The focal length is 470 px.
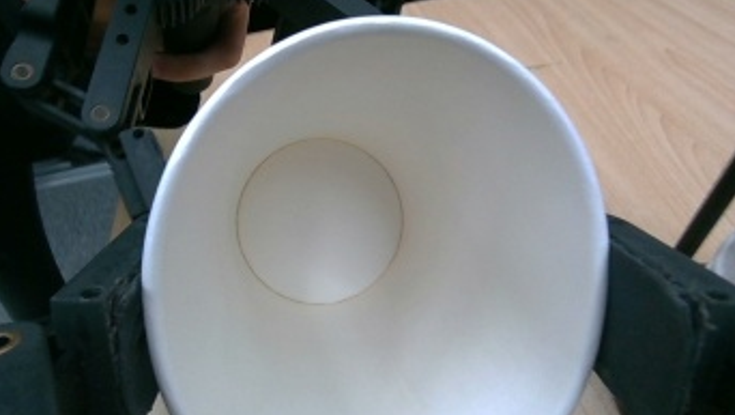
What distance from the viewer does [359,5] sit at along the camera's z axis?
0.153 metres

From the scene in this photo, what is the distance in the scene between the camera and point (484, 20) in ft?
1.398

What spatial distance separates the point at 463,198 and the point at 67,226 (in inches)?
49.02

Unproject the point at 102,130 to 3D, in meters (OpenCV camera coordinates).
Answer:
(-0.070, -0.021, 0.118)

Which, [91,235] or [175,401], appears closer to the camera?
[175,401]

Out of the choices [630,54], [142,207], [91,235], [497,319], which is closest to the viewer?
[497,319]

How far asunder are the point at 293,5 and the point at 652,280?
0.131m

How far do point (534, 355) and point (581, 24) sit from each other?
404mm

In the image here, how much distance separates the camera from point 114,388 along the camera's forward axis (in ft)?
0.193

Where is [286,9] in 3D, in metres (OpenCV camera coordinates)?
(-0.027, -0.066, 0.154)

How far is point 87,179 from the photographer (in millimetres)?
1196

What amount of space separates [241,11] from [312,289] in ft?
0.425

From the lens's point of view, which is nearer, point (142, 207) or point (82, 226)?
point (142, 207)

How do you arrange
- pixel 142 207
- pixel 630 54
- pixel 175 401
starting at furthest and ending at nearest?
pixel 630 54 → pixel 142 207 → pixel 175 401

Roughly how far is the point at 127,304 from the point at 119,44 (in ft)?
0.307

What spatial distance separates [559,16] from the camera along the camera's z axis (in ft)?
1.380

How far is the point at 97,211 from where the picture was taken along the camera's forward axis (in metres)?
1.112

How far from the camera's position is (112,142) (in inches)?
4.80

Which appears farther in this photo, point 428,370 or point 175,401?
point 428,370

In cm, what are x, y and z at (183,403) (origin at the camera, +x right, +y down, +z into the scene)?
(-2.5, 2.7, 6.2)

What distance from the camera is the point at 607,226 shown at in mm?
75

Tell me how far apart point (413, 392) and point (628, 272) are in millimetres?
42

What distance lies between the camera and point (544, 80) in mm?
355
